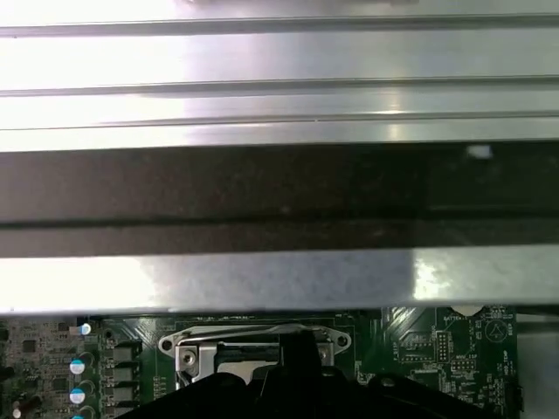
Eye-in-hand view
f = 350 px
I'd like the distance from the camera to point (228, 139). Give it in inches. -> 8.7 in.
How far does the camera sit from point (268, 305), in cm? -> 3.9 cm.
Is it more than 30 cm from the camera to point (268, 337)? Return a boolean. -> False
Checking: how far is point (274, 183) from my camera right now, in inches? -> 1.5 in.
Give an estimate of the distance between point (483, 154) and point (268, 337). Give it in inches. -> 6.5 in.
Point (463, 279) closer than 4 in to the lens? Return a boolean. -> True
